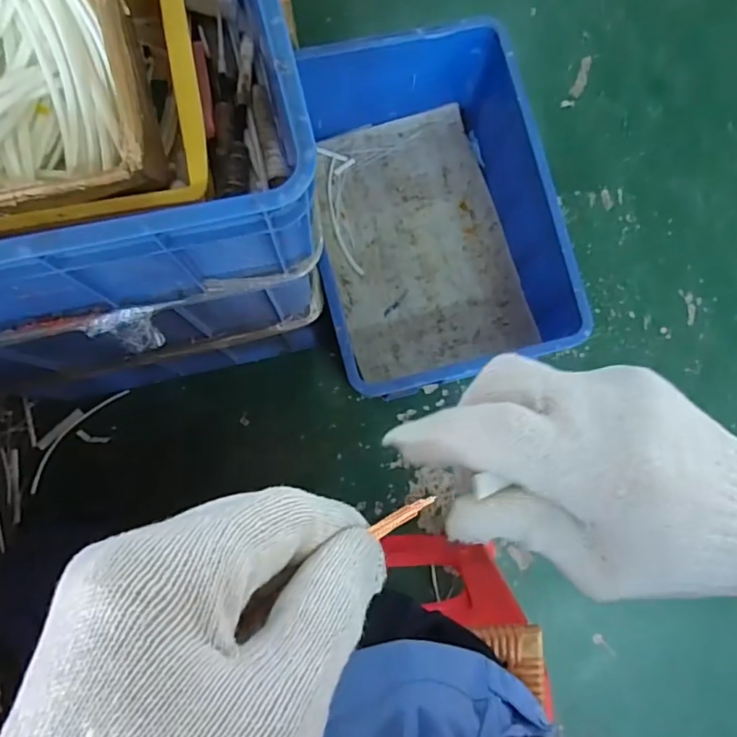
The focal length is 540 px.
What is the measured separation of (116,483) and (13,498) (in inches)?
7.01

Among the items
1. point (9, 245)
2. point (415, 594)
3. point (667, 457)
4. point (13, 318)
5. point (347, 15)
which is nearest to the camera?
point (667, 457)

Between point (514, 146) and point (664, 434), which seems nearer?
point (664, 434)

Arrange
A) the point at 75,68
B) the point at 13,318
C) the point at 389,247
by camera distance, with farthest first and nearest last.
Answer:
the point at 389,247, the point at 13,318, the point at 75,68

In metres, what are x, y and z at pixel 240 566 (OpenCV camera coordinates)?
(-0.035, 0.055, 0.149)

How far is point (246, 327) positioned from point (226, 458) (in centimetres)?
38.1

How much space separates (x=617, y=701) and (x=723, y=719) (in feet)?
0.745

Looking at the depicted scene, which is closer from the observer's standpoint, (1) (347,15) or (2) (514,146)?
(2) (514,146)

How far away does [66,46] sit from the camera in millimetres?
494

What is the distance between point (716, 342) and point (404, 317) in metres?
0.714

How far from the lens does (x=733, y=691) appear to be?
106.4cm

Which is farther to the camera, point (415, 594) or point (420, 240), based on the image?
point (420, 240)

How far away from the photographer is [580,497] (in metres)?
0.182

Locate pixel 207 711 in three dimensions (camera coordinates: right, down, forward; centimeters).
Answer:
(-3.8, 8.2, 12.7)

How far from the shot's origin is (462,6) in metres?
1.281

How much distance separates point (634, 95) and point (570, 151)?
0.242 m

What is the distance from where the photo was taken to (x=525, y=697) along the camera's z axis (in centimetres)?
44.3

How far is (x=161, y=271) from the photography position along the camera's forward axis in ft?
1.975

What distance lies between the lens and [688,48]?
4.502ft

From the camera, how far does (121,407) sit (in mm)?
1070

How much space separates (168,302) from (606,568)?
539 millimetres

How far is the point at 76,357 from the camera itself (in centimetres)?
81.4

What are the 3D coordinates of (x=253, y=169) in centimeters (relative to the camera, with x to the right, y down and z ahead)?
(-12.6, -21.9, 60.5)
